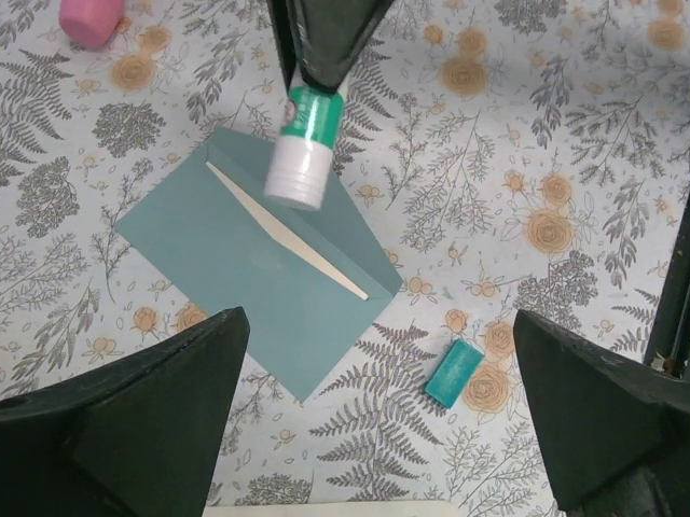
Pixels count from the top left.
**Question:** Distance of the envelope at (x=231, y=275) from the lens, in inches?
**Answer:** Approximately 15.5 in.

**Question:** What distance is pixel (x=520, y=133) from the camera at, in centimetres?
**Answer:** Close to 42.2 cm.

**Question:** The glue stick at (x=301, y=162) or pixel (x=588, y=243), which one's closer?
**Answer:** The nearer one is the glue stick at (x=301, y=162).

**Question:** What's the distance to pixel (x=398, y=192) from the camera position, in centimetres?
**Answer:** About 40.9 cm from the camera.

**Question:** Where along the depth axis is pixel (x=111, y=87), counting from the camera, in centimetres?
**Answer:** About 45.0 cm from the camera.

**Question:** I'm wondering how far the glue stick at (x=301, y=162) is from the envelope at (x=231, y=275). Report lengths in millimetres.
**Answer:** I'd say 257 mm.

